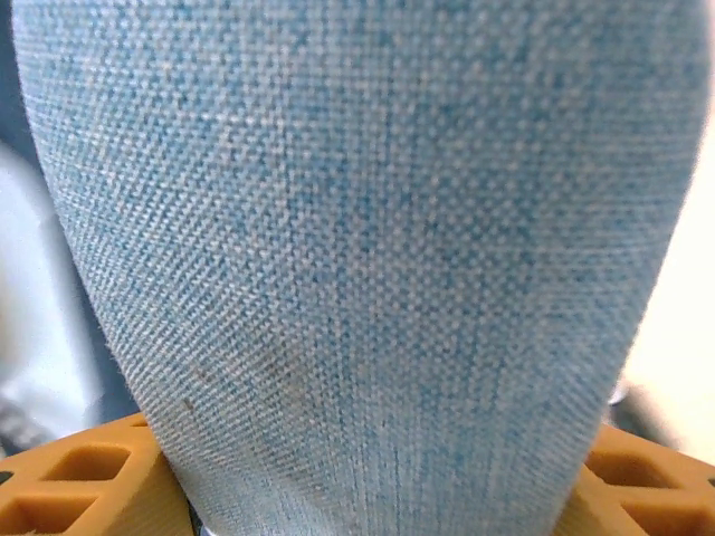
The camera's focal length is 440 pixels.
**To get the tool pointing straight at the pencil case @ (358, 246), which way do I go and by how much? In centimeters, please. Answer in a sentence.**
The lateral and vertical move bringing the gripper in line with the pencil case @ (358, 246) is 0.1 cm to the left and 5.4 cm up.

